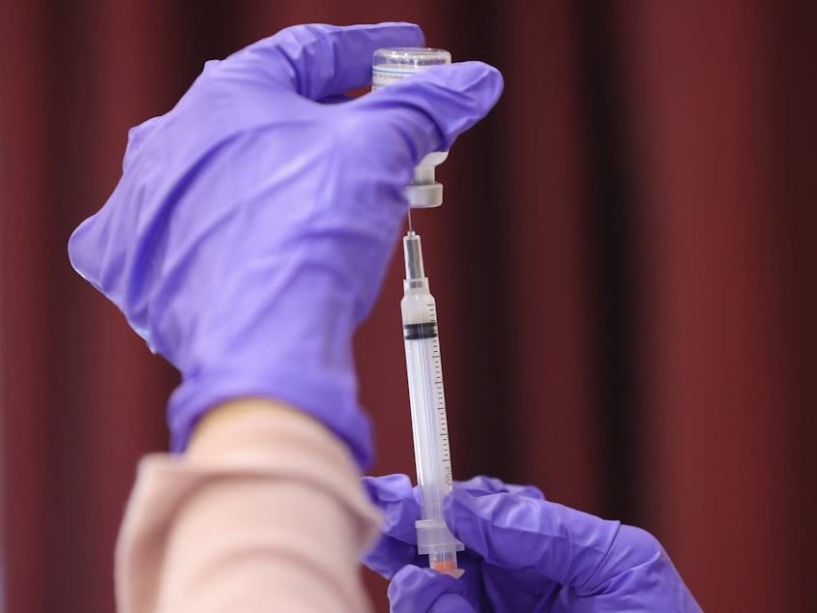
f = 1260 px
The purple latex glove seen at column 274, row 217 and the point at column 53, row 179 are twenty-three centimetres apart.
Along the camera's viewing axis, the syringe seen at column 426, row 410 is thirty-nine centimetres out.
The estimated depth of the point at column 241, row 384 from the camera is twenty-eight centimetres.
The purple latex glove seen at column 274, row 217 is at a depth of thirty-one centimetres.
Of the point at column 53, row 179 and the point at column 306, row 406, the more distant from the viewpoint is the point at column 53, row 179.
